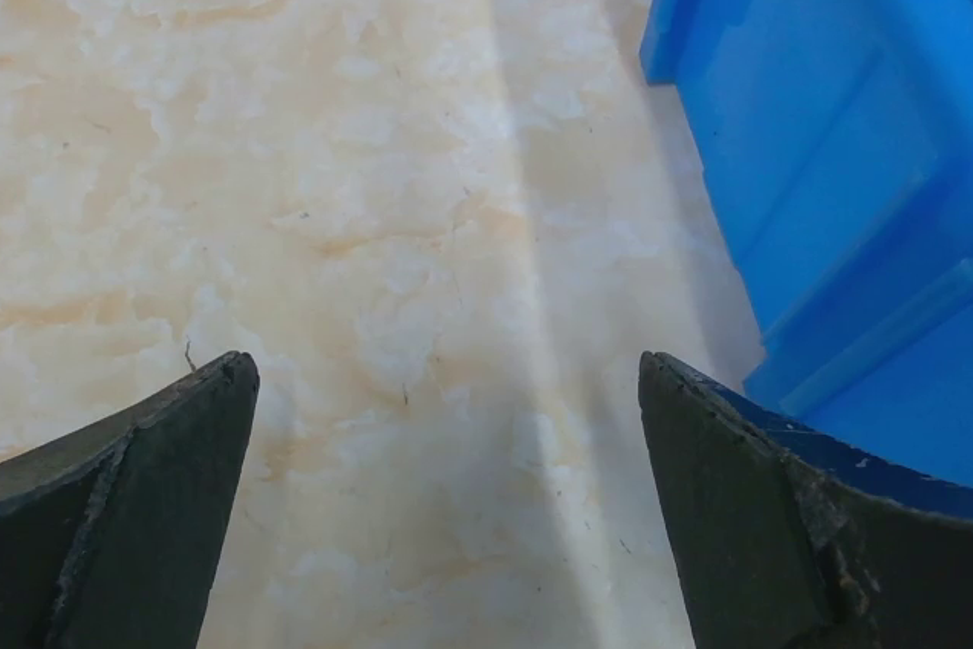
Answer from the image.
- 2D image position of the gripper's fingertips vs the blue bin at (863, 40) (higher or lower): lower
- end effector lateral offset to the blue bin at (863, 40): right 8.7 cm
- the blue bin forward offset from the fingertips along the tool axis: 4.4 cm
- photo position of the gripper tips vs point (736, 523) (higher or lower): higher
